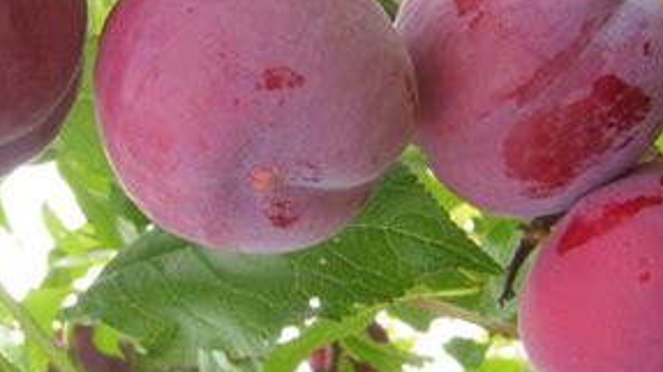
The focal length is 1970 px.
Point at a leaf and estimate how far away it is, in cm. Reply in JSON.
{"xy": [280, 283], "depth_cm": 34.4}
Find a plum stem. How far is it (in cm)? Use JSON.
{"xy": [525, 250], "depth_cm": 32.7}
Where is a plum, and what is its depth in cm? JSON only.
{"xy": [250, 93], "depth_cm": 27.4}
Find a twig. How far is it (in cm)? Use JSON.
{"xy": [35, 329], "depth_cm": 39.1}
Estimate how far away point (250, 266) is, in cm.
34.8
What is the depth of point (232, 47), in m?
0.27
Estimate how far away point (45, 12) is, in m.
0.28
